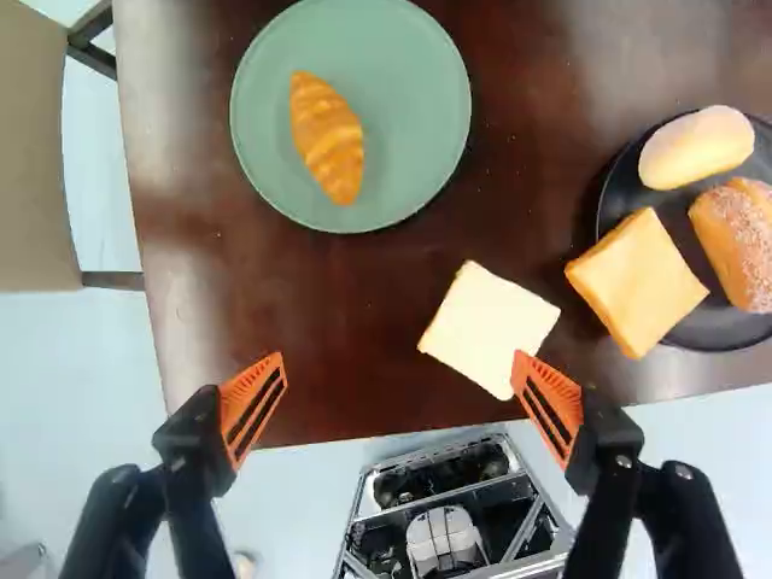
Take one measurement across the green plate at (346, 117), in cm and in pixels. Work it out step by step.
Real size ≈ 25.5 cm
Opposite edges: (229, 117), (471, 117)
Apparent size = 471 - 229 = 242 px
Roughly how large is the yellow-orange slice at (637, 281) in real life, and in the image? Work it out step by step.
Real size ≈ 11.1 cm
Opposite edges: (603, 236), (672, 326)
Apparent size = √((672 - 603)² + (326 - 236)²) = 113 px
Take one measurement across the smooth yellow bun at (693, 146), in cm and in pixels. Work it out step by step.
Real size ≈ 5.9 cm
Opposite edges: (683, 116), (705, 178)
Apparent size = √((705 - 683)² + (178 - 116)²) = 66 px
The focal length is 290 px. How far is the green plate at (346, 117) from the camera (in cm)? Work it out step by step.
Depth = focal length · real size / apparent size = 290 · 25.5 / 242 = 30.6 cm
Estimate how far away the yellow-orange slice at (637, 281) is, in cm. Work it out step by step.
Depth = focal length · real size / apparent size = 290 · 11.1 / 113 = 28.5 cm
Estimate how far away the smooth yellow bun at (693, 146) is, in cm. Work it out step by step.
Depth = focal length · real size / apparent size = 290 · 5.9 / 66 = 25.9 cm
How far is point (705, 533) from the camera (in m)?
0.079
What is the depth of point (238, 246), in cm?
32.6
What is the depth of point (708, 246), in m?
0.283
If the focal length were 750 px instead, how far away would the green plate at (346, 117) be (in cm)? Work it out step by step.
Depth = focal length · real size / apparent size = 750 · 25.5 / 242 = 79.0 cm
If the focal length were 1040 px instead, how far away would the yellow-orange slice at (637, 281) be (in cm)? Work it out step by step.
Depth = focal length · real size / apparent size = 1040 · 11.1 / 113 = 102.2 cm
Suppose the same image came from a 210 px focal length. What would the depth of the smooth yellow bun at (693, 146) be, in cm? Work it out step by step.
Depth = focal length · real size / apparent size = 210 · 5.9 / 66 = 18.8 cm
